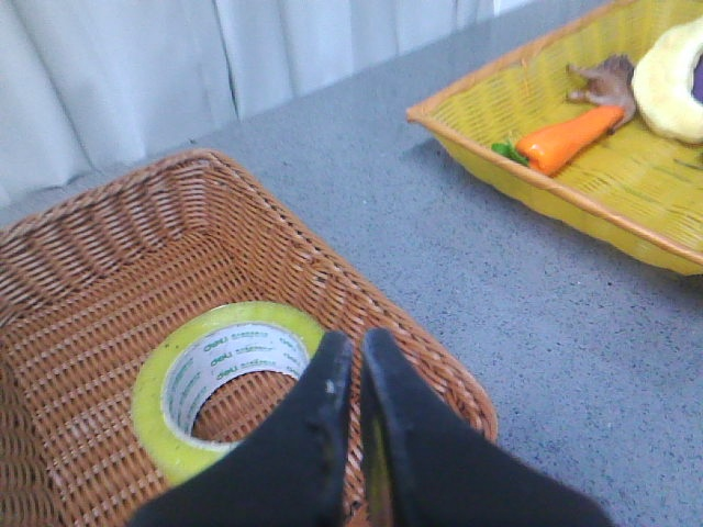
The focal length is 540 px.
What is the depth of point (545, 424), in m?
0.33
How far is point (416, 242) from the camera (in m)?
0.45
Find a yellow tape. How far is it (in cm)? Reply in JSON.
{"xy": [233, 340], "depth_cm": 31.6}
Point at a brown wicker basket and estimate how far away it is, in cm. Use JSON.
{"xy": [183, 236], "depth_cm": 45.1}
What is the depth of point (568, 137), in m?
0.47
